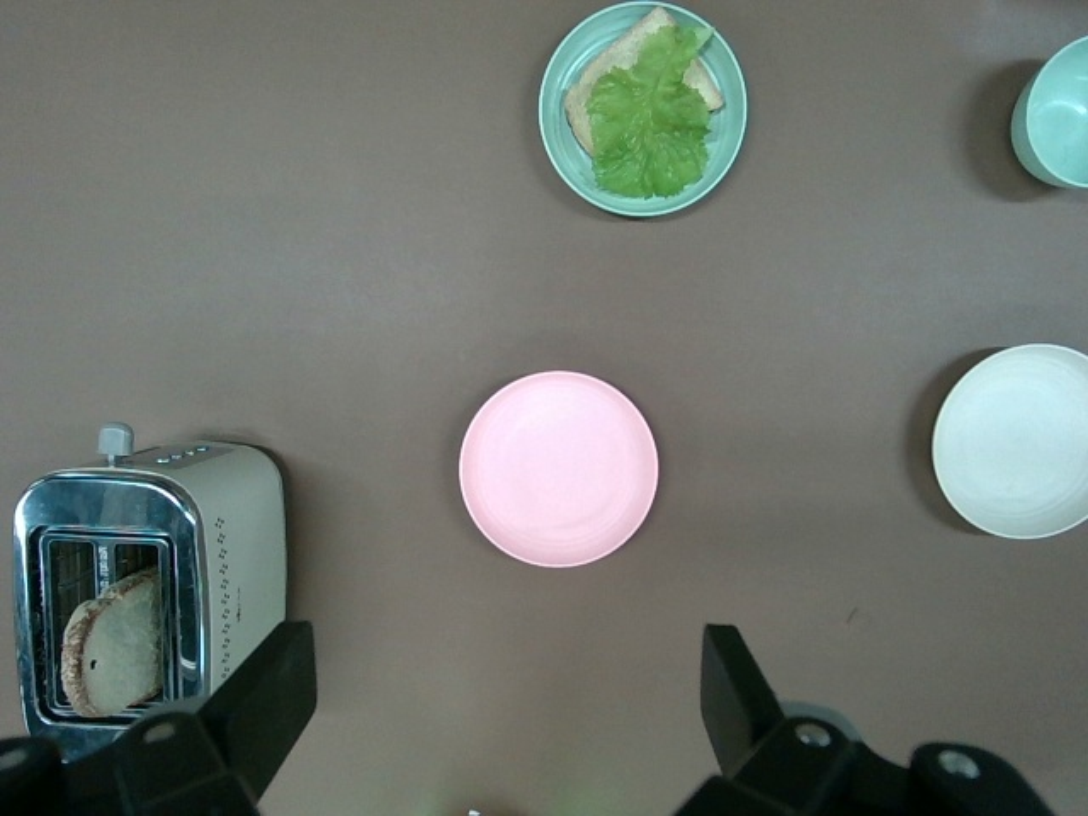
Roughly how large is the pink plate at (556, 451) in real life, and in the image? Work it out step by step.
True size ≈ 19.8 cm
Edge pixels: (461, 470), (657, 470)
Size in pixels = 657 − 461 = 196 px
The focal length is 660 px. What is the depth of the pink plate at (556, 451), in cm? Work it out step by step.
Depth = focal length × true size ÷ size in pixels = 660 × 19.8 ÷ 196 = 66.7 cm
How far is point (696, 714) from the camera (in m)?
0.71
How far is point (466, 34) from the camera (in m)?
0.64
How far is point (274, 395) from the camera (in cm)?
67.9
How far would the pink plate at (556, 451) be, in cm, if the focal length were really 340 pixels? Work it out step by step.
Depth = focal length × true size ÷ size in pixels = 340 × 19.8 ÷ 196 = 34.3 cm
